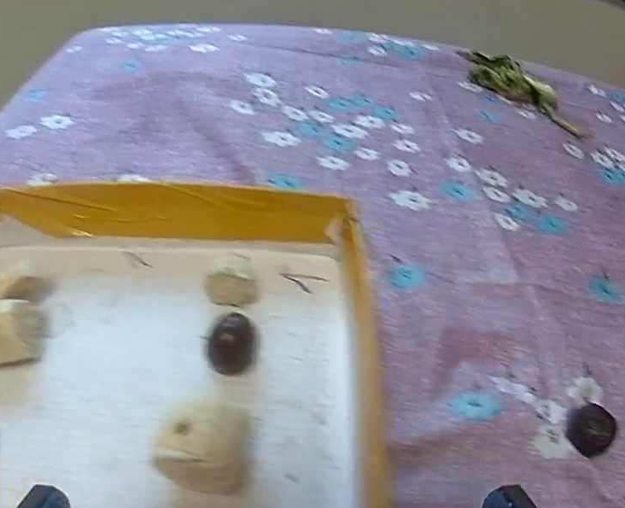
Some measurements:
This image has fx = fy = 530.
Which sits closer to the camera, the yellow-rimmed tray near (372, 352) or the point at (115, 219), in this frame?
The yellow-rimmed tray near (372, 352).
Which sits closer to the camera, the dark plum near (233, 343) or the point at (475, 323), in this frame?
The dark plum near (233, 343).
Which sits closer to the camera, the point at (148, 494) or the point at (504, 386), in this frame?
The point at (148, 494).
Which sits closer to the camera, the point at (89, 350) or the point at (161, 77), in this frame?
The point at (89, 350).
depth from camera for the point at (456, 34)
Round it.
~120 cm.
